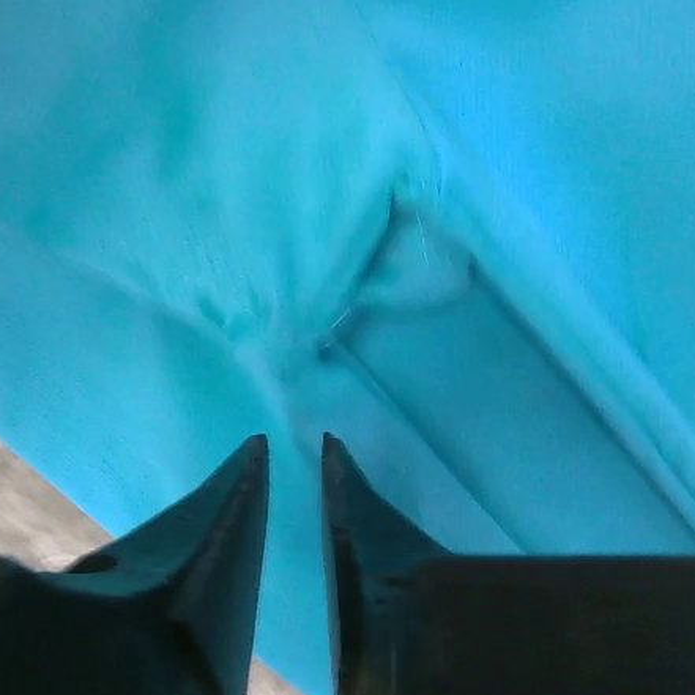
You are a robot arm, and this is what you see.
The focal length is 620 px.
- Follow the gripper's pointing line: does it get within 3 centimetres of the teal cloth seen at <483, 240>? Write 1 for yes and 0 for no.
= 0
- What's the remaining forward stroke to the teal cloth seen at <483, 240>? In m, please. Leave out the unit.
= 0.035
